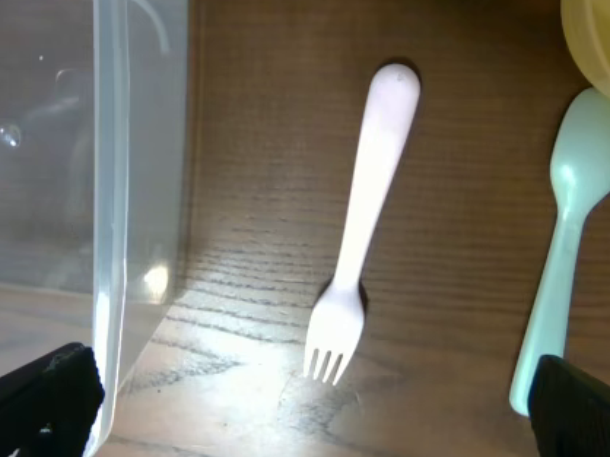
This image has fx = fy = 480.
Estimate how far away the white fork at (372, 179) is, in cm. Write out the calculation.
Real size ~ 15.9 cm
Edges: (321, 382), (402, 65)
Size in the image = sqrt((402 - 321)**2 + (382 - 65)**2) = 327 px
Depth = focal length * real size / size in the image = 480 * 15.9 / 327 = 23.3 cm
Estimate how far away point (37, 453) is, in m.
0.08
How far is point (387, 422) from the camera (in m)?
0.25
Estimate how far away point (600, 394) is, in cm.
7.5
